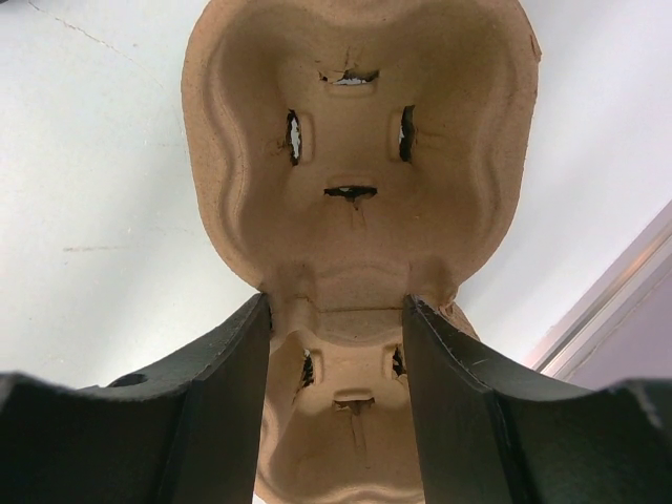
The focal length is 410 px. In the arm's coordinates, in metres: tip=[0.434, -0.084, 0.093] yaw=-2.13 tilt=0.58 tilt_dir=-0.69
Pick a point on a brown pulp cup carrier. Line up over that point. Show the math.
Brown pulp cup carrier: at (358, 128)
Spot straight below the gripper: (337, 301)
Error right in the image ≈ 0.011 m
Error up in the image ≈ 0.060 m
Image right, in the arm's axes = (cos(yaw), sin(yaw)) = (cos(-2.13), sin(-2.13)) = (-0.531, -0.848)
Image up, in the arm's axes = (-sin(yaw), cos(yaw)) = (0.848, -0.531)
Move = error right · image right + error up · image up = 0.011 · (-0.531, -0.848) + 0.060 · (0.848, -0.531) = (0.045, -0.041) m
Target = tip + move = (0.434, -0.084) + (0.045, -0.041) = (0.479, -0.125) m
Distance to move = √(0.045² + (-0.041)²) = 0.061 m
Lined up to begin with (within 0.02 m)? 0.061 ≥ 0.02, so no
